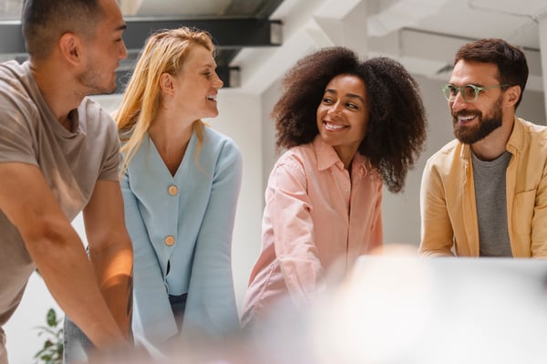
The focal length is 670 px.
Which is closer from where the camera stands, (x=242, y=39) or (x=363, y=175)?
(x=363, y=175)

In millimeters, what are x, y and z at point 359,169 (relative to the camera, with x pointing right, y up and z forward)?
(271, 40, 2111)

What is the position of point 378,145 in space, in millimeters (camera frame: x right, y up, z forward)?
(334, 116, 2129)

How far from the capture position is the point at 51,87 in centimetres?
134

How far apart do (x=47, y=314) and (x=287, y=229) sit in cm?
469

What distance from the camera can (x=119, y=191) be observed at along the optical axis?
5.05ft

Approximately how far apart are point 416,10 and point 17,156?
4219 millimetres

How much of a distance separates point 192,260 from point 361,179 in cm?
58

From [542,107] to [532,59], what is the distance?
0.69 m

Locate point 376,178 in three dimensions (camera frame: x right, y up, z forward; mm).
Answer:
(325, 12, 2127)

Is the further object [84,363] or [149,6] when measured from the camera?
[149,6]

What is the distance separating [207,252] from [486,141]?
1.07 metres

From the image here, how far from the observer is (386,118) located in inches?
84.4

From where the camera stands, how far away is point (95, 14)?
1.38 metres

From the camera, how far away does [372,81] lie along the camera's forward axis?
220cm

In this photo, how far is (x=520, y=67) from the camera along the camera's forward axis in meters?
2.42

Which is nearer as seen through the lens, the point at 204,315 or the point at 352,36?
the point at 204,315

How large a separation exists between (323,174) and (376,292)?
1.45 meters

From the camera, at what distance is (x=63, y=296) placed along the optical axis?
1.15m

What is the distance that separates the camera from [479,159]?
92.9 inches

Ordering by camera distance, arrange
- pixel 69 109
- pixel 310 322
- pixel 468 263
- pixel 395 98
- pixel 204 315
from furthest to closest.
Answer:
pixel 395 98
pixel 204 315
pixel 69 109
pixel 310 322
pixel 468 263

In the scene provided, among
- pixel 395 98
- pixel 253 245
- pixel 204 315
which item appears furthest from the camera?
pixel 253 245

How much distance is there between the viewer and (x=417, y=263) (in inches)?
23.8
